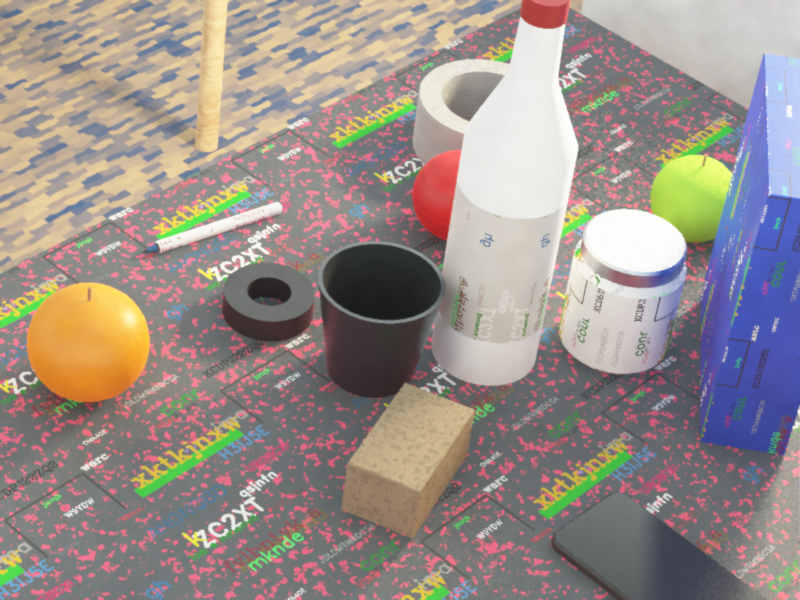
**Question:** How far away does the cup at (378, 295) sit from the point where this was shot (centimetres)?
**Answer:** 153 cm.

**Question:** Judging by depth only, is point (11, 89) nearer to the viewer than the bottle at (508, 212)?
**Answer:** No.

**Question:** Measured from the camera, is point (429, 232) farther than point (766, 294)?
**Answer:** Yes.

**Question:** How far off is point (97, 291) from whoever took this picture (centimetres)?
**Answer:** 144 cm.

